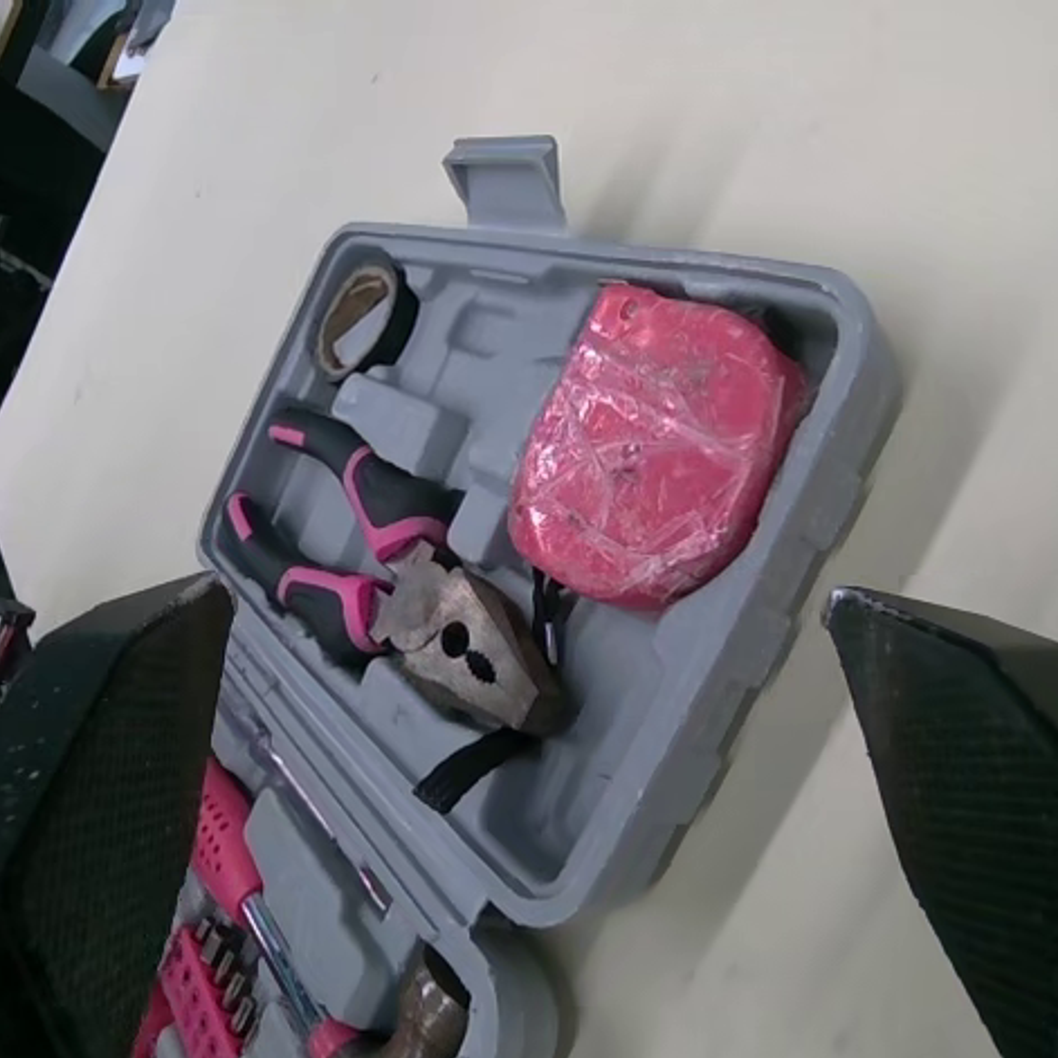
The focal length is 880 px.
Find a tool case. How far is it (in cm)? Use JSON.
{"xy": [569, 830], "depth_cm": 16.1}
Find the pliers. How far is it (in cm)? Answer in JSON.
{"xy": [459, 639], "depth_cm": 19.4}
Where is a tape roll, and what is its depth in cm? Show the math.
Position in the image: (369, 320)
Edge pixels: (340, 380), (397, 265)
Span in the image = sqrt((397 - 340)^2 + (380 - 265)^2) = 128 px
Real span ≈ 3.8 cm
Distance from the camera = focal length * real span / span in the image = 880 * 3.8 / 128 = 26.1 cm
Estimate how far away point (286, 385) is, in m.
0.286
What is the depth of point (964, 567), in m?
0.128
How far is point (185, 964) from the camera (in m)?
0.233
